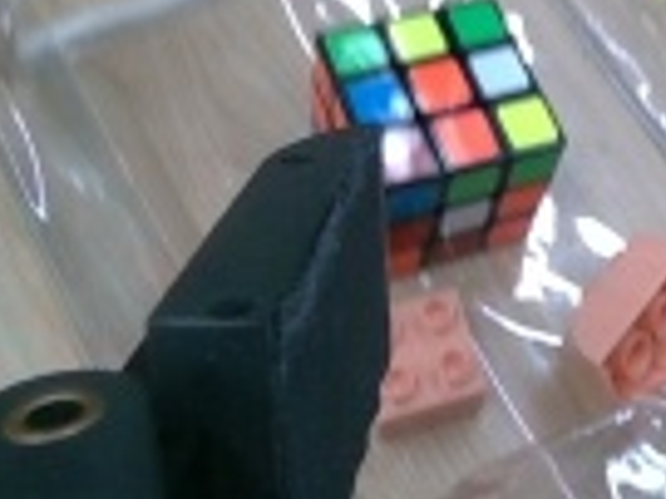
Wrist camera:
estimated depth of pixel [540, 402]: 0.318 m
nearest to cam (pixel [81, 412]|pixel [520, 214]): Pixel [81, 412]
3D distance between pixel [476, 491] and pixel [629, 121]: 0.139 m
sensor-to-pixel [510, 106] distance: 0.295 m
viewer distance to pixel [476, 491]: 0.304 m
